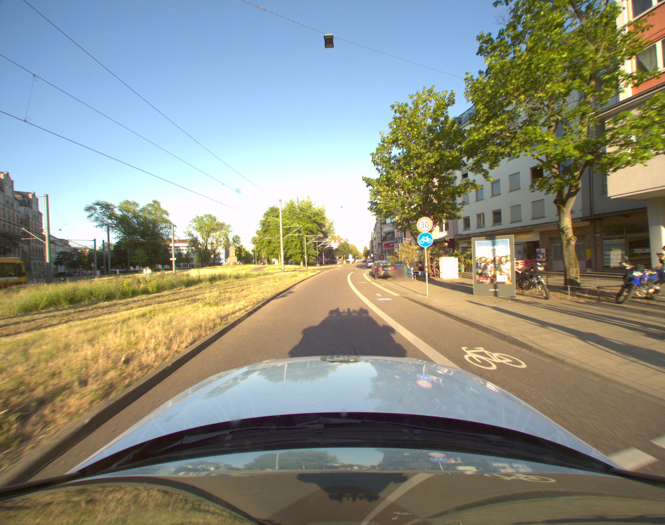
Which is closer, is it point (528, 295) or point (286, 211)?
point (528, 295)

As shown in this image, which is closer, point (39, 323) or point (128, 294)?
point (39, 323)

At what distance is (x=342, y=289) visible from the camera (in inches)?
539

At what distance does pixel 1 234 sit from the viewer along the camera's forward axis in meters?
50.1

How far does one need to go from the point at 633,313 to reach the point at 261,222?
2539 inches

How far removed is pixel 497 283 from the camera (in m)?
9.64

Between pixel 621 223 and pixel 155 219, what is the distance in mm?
90860

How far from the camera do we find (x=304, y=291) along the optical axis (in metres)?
13.1

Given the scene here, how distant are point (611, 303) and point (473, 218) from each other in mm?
22238

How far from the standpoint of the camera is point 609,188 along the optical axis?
1177 centimetres

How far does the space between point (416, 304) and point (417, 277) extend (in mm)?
11017

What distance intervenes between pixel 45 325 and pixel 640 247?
2851 cm

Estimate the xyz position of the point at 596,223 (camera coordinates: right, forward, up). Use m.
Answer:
(18.39, 17.65, 2.66)

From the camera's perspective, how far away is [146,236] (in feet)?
226

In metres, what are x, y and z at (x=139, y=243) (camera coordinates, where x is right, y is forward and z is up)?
(-54.40, 68.35, 4.83)

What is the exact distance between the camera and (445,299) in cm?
878

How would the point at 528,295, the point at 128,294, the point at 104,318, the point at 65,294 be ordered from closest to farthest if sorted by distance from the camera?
the point at 104,318 < the point at 528,295 < the point at 65,294 < the point at 128,294

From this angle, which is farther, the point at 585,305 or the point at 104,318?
the point at 585,305

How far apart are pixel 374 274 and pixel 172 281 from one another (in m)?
16.7

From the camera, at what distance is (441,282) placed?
1547 centimetres

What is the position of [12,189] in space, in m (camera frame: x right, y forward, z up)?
(-79.75, 61.05, 17.27)

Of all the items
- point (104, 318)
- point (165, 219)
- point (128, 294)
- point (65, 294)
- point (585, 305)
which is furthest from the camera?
point (165, 219)

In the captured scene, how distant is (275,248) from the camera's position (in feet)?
218
